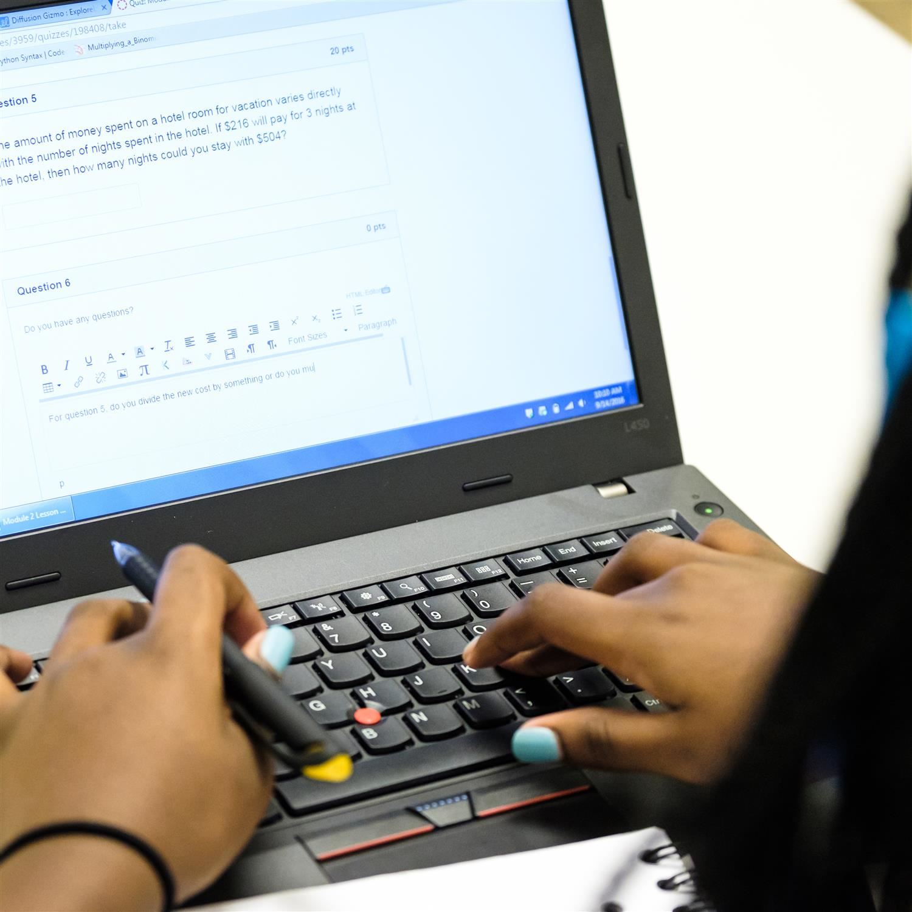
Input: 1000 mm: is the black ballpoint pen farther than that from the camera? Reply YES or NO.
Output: NO.
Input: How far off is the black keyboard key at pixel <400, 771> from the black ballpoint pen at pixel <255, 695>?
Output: About 79 mm.
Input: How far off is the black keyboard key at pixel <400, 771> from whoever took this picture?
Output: The black keyboard key at pixel <400, 771> sits about 581 mm away.
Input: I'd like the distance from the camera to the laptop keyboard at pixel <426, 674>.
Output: That's 624 mm.
